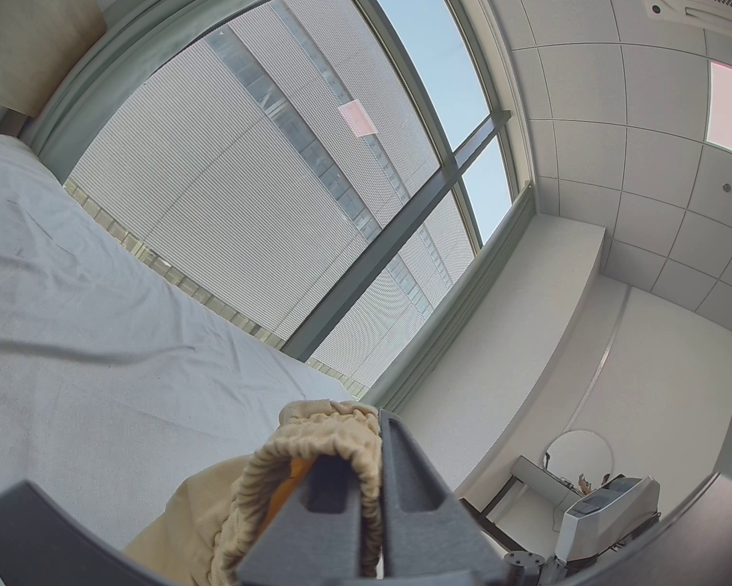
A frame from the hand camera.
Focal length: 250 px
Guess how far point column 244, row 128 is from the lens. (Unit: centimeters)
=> Around 88.7 centimeters
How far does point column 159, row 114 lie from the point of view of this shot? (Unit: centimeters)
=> Around 65.0 centimeters
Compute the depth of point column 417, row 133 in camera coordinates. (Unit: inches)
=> Around 56.4 inches
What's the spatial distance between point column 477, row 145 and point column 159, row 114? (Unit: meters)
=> Around 1.950 meters
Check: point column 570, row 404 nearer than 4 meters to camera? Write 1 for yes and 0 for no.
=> 1
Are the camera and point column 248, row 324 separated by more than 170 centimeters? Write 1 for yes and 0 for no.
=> 0
